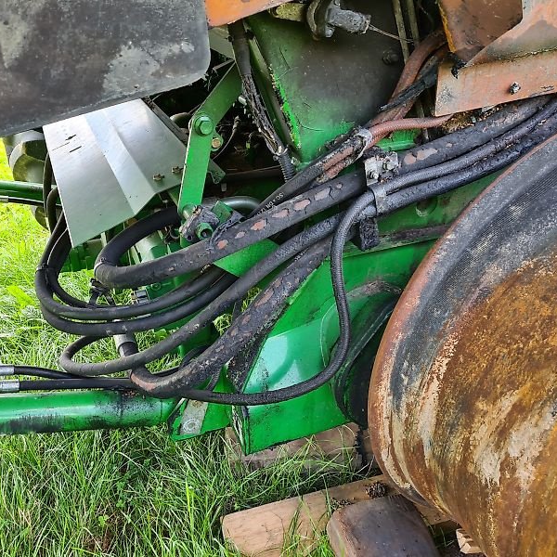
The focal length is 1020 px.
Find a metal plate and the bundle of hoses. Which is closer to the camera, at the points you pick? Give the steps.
Metal plate: at (110, 164), depth: about 228.4 cm
Bundle of hoses: at (286, 262), depth: about 183.4 cm
Compare the depths: 183.4 < 228.4
Closer to the camera: bundle of hoses
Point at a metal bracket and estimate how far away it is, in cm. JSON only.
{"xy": [205, 140], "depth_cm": 185.8}
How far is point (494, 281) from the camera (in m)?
1.697
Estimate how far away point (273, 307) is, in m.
1.808
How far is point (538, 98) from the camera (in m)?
1.835
